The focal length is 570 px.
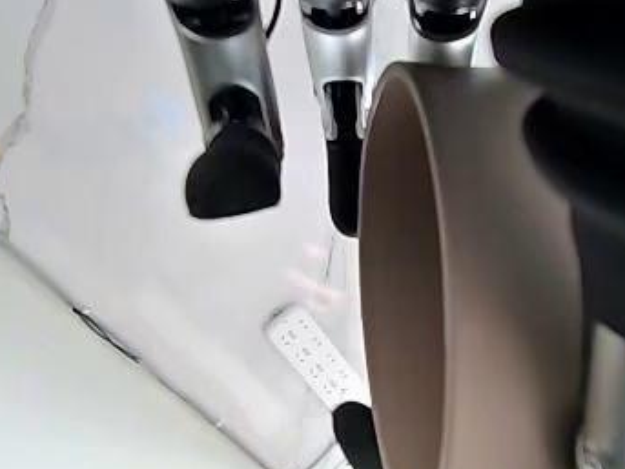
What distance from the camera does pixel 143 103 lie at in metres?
0.805

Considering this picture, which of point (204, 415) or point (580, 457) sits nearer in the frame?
point (580, 457)

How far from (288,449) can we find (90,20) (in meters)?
0.673

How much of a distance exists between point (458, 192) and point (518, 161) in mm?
12

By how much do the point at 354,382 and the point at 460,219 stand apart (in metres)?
0.900

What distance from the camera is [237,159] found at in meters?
0.126

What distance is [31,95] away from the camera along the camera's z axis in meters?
0.761

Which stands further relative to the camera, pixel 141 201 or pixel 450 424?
pixel 141 201

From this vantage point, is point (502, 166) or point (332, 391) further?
point (332, 391)

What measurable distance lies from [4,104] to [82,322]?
0.886ft

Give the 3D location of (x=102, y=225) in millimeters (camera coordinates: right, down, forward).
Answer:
(-262, -10, 803)

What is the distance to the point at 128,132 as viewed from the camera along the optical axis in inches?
31.58

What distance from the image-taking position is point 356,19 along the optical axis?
122 mm

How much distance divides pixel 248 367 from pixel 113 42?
48.0 centimetres

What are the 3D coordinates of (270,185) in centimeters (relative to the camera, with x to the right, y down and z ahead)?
(-0.9, -1.1, 12.9)

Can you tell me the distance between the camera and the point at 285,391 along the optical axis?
92.4cm

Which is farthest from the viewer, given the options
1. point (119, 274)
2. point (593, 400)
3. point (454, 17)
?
point (119, 274)

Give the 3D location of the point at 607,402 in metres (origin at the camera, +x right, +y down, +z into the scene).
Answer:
(0.046, 0.027, 0.081)

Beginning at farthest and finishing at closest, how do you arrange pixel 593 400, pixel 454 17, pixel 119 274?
pixel 119 274, pixel 454 17, pixel 593 400

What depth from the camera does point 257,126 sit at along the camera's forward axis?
13.1 cm

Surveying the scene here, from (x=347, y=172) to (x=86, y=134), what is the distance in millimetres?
689

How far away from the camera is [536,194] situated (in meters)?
0.090

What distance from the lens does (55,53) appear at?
0.765 metres
